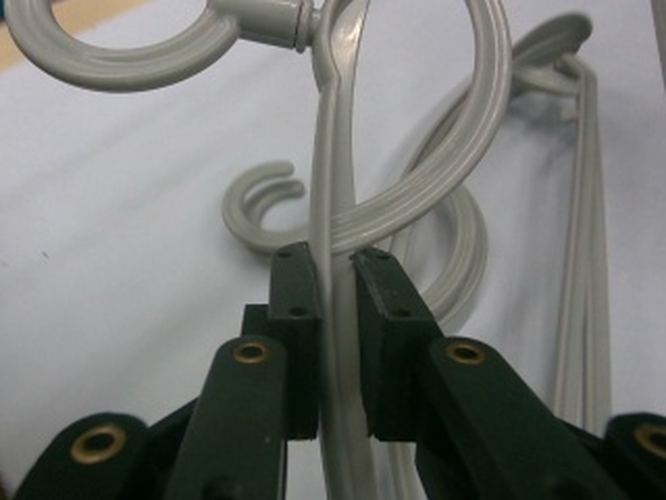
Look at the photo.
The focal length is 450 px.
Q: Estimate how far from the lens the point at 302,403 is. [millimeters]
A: Estimated at 78mm.
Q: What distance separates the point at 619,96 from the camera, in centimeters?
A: Maybe 34.2cm.
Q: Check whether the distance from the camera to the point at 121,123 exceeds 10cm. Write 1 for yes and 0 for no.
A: 1
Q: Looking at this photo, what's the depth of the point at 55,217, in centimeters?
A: It's roughly 24.6cm from the lens.
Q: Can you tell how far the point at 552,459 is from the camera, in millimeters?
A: Estimated at 51mm.
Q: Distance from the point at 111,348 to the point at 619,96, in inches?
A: They're about 14.8in apart.
